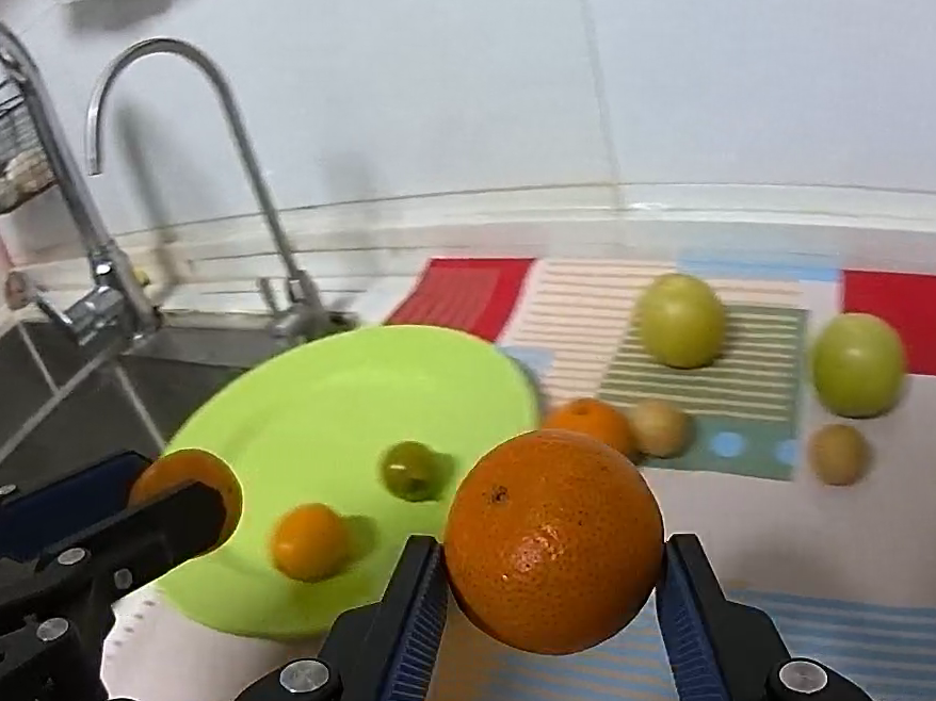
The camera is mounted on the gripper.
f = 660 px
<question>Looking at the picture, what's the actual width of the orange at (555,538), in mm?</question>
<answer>Around 37 mm</answer>
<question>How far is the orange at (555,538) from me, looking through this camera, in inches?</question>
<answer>Around 4.0 in</answer>
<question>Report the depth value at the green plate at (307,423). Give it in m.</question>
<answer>Around 0.362 m</answer>
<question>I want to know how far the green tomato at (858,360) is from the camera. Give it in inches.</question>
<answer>Around 10.9 in</answer>
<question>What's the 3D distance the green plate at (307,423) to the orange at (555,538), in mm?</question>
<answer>Around 296 mm</answer>
